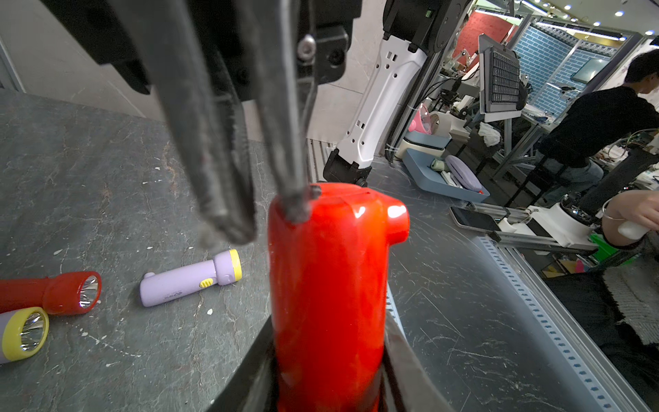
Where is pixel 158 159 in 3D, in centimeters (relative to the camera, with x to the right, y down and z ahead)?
(-37.4, -7.5, 50.4)

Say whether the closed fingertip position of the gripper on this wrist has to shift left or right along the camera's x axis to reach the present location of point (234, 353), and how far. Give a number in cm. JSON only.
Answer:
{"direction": "left", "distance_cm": 12.3}

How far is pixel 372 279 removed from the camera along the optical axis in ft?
0.20

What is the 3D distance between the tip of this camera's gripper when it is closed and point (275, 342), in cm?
3.2

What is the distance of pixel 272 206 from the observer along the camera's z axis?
62 mm

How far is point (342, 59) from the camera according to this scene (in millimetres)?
102

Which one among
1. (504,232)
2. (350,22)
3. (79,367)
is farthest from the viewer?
(504,232)

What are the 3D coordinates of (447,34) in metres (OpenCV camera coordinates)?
(0.176, -0.226, 0.343)

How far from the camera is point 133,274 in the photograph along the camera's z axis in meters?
0.33

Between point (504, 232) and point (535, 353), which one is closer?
point (535, 353)

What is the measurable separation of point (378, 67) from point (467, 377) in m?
0.47

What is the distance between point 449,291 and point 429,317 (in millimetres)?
89

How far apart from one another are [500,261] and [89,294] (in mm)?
798

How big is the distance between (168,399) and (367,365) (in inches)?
12.26

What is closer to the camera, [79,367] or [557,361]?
[79,367]

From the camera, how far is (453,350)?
384mm

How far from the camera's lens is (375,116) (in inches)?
14.85

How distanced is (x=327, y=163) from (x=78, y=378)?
0.41m

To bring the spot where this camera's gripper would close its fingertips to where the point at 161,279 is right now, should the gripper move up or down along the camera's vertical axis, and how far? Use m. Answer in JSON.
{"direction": "down", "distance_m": 0.053}

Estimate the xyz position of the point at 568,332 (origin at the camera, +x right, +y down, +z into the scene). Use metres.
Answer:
(0.499, 0.266, 0.480)

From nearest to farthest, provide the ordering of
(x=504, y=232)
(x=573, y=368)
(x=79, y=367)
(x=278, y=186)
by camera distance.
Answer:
(x=278, y=186) < (x=79, y=367) < (x=573, y=368) < (x=504, y=232)

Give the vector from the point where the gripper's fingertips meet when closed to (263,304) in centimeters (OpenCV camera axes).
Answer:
(-10.1, 10.4, 25.7)

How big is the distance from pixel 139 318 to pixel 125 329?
1.5 centimetres

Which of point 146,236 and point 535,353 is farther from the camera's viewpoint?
point 535,353

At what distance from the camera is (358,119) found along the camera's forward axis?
39.1 centimetres

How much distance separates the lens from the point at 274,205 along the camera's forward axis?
6.1 cm

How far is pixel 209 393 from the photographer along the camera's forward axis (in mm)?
264
